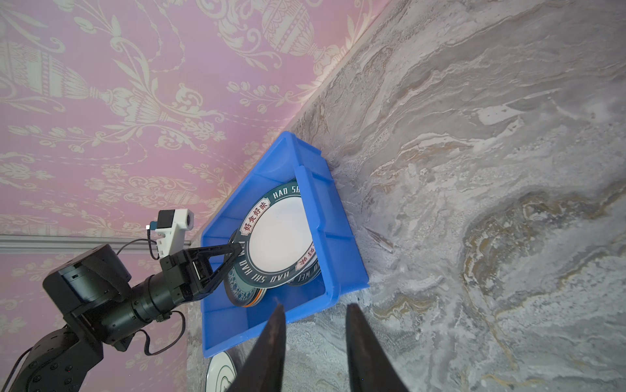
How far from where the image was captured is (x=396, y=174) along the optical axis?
30.8 cm

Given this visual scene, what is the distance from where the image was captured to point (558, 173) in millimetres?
197

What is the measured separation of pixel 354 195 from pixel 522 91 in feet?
0.73

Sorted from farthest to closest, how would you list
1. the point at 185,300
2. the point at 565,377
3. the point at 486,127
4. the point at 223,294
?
the point at 223,294
the point at 185,300
the point at 486,127
the point at 565,377

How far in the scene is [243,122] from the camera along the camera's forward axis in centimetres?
51.4

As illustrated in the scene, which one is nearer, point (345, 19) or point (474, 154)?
point (474, 154)

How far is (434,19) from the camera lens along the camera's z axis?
0.31 m

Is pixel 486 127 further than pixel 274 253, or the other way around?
pixel 274 253

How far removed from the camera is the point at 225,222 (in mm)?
503

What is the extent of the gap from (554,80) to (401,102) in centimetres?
15.3

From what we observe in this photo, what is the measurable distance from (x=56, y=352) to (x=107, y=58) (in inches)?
15.24

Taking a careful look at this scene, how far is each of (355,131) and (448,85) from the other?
0.462 feet

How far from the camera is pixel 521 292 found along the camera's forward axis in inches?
7.90

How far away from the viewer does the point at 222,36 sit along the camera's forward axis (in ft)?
1.20

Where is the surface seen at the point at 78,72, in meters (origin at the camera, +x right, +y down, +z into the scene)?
(-0.380, -0.179, 0.353)

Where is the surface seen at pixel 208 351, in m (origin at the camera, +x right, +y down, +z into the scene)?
(-0.196, 0.277, 0.405)

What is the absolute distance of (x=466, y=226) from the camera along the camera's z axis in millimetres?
239

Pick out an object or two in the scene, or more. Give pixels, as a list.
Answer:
- white plate [220,373]
